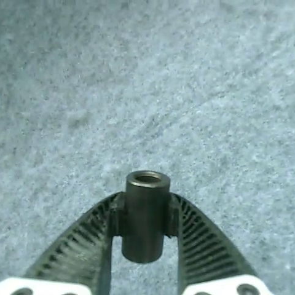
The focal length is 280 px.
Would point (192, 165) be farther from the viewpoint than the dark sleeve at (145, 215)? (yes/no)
yes
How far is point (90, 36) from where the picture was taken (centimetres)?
21.0 centimeters
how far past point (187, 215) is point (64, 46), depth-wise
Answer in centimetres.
10.6 centimeters
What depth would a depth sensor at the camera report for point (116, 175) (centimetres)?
17.9 centimeters
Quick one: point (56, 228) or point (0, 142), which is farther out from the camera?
point (0, 142)
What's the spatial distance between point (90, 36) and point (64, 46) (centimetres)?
2.2 centimeters
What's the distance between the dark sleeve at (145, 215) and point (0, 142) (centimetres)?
15.0 centimeters
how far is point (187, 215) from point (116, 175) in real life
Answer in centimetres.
8.0 centimeters
